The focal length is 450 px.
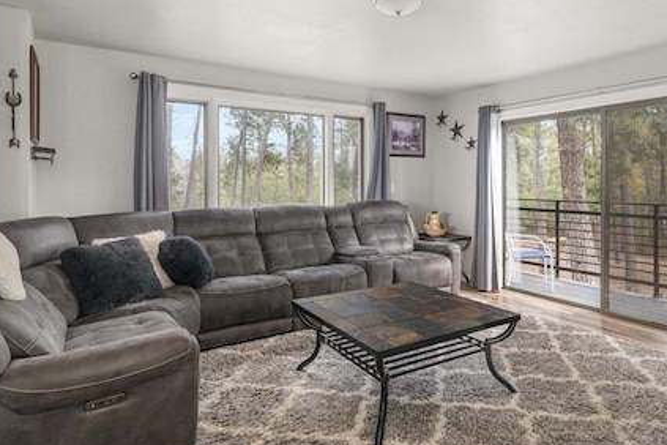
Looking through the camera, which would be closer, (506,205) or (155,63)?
(155,63)

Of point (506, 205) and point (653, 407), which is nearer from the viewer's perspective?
point (653, 407)

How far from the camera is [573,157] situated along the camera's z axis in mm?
4532

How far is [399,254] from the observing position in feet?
15.7

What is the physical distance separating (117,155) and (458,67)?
3.27 metres

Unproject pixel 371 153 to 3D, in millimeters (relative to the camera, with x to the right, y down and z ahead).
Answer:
(467, -826, 5223)

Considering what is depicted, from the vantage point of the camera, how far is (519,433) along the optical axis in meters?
2.18

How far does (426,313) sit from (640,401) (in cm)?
126

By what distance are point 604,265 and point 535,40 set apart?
2258mm

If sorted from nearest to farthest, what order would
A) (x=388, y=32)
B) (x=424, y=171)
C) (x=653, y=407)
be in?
(x=653, y=407) < (x=388, y=32) < (x=424, y=171)

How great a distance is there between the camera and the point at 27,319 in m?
2.05

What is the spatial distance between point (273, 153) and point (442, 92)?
233cm

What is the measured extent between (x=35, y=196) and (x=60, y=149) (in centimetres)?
42

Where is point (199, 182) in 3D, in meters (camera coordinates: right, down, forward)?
(-1.29, -0.41, 4.43)

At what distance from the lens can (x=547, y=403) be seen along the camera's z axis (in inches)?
96.4

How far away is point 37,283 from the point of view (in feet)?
8.81

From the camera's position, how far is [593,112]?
4102 mm

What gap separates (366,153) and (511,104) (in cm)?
174

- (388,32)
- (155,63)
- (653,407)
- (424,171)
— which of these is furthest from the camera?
(424,171)

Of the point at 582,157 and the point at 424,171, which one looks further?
the point at 424,171

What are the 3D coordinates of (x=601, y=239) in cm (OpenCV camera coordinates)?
(259, 15, 412)

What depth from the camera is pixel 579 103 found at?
4102 mm

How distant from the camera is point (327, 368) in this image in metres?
2.99
